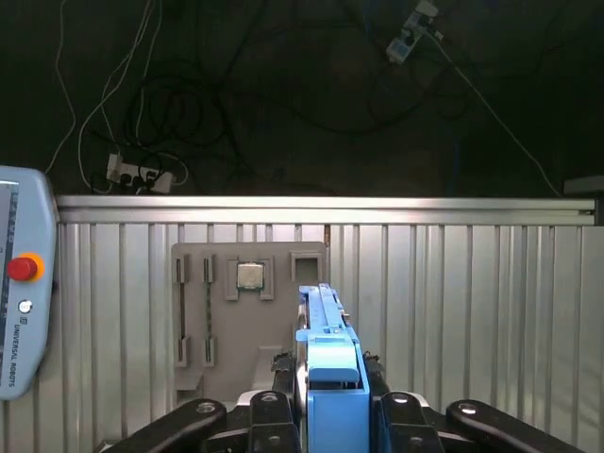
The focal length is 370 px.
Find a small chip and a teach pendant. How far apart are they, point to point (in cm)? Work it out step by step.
Small chip: pixel (250, 276), depth: about 48.7 cm
Teach pendant: pixel (19, 284), depth: about 46.3 cm
Offset across the image: about 28.8 cm
Depth offset = 48.7 - 46.3 = 2.4 cm
Straight-line distance = sqrt(offset across the image^2 + depth offset^2) = sqrt(28.8^2 + 2.4^2) = 28.9 cm
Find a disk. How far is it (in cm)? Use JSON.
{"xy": [302, 369], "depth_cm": 13.7}
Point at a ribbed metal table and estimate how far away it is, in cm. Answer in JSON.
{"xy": [453, 312], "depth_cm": 51.8}
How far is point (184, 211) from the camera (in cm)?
50.4
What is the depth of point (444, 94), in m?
1.326
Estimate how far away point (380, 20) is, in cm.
129.5
